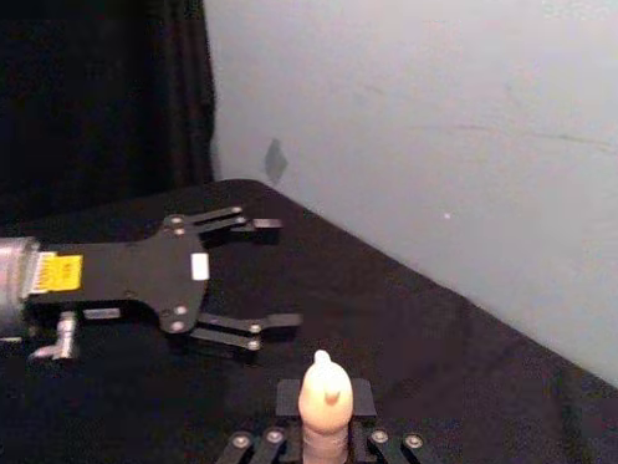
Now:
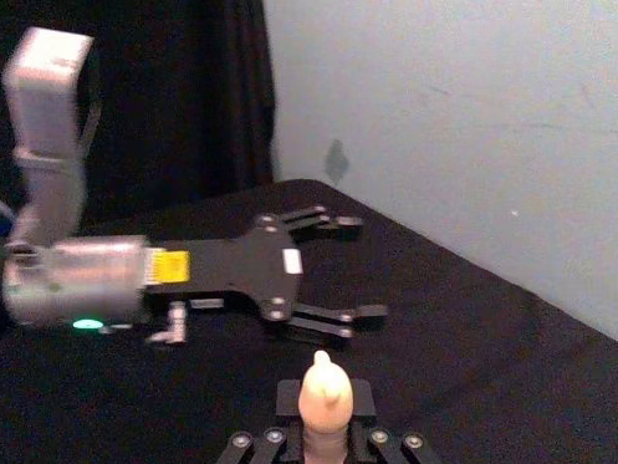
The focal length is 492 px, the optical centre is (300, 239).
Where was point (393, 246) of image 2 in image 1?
[328, 249]
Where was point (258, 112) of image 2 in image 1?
[196, 111]
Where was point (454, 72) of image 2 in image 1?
[389, 73]
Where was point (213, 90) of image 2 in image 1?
[149, 86]
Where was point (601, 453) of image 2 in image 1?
[524, 458]
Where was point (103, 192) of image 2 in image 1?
[27, 189]
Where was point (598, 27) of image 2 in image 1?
[525, 31]
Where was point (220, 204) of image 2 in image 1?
[152, 204]
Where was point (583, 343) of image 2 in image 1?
[511, 347]
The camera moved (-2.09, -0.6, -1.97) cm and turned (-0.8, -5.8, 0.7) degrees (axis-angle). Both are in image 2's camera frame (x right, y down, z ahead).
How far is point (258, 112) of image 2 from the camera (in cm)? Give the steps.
In image 1: (196, 111)
Lens distortion: small
With the camera's turn undone = (196, 111) rotated by (0.8, 5.8, -0.7) degrees = (245, 107)
Parallax in x = 245 − 258 = -13 px
Pixels from centre = 245 − 300 = -55 px
Depth = (focal length × move right − pixels from centre × move ahead) / parallax = (492 × (-2.09) − (-55) × (-1.97)) / (-13) = (-1028.28 − 108.35) / (-13) = -1136.63 / (-13) = 87.4 cm
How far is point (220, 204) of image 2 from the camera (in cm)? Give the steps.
In image 1: (152, 204)
Lens distortion: small
With the camera's turn undone = (152, 204) rotated by (0.8, 5.8, -0.7) degrees = (204, 200)
Parallax in x = 204 − 220 = -16 px
Pixels from centre = 204 − 300 = -96 px
Depth = (focal length × move right − pixels from centre × move ahead) / parallax = (492 × (-2.09) − (-96) × (-1.97)) / (-16) = (-1028.28 − 189.12) / (-16) = -1217.4 / (-16) = 76.1 cm
